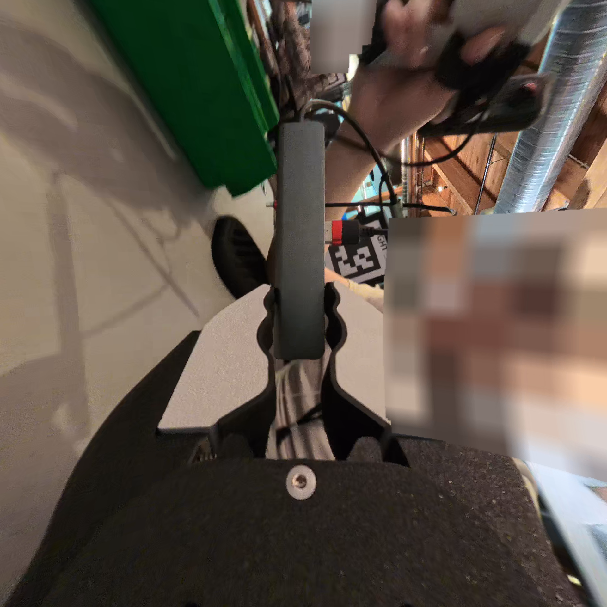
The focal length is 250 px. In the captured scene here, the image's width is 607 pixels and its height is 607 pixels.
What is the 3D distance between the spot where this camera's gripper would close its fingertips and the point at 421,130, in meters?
0.26

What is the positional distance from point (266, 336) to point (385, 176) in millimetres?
254

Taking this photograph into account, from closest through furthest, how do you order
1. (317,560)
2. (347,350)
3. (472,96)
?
1. (317,560)
2. (347,350)
3. (472,96)

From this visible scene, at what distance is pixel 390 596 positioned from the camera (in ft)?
0.12

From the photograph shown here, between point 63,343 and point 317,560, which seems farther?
point 63,343

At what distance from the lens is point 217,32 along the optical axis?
0.23 meters

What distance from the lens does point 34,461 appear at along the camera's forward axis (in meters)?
0.12

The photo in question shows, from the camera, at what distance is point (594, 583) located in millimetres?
2265

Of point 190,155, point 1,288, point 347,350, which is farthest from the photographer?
point 190,155

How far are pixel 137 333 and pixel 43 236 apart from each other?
0.08 m

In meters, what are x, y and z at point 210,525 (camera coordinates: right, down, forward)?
(-0.016, 0.038, 0.044)

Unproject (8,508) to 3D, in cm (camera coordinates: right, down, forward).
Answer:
(-12.3, 8.5, 10.6)

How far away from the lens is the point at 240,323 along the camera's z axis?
3.83 inches

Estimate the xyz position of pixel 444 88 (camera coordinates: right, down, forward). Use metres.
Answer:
(0.115, -0.175, 0.207)

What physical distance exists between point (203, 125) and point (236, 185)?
72 mm

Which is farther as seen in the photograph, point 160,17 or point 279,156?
point 160,17

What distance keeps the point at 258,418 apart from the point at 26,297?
145 mm

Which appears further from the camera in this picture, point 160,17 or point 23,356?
point 160,17

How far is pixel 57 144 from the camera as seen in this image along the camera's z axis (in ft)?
0.54

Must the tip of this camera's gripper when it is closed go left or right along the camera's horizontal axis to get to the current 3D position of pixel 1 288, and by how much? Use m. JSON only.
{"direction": "left", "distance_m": 0.142}

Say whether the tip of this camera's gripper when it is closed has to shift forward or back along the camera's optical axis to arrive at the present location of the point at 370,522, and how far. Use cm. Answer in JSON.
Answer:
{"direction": "back", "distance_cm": 10.0}

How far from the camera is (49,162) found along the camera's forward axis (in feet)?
0.51

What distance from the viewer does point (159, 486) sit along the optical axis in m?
0.05

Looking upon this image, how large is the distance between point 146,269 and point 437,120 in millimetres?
302

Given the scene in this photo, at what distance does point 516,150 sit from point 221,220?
3.25 m

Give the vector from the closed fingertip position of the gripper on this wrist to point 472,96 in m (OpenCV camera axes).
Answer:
(0.136, -0.157, 0.060)

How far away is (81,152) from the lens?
0.588 feet
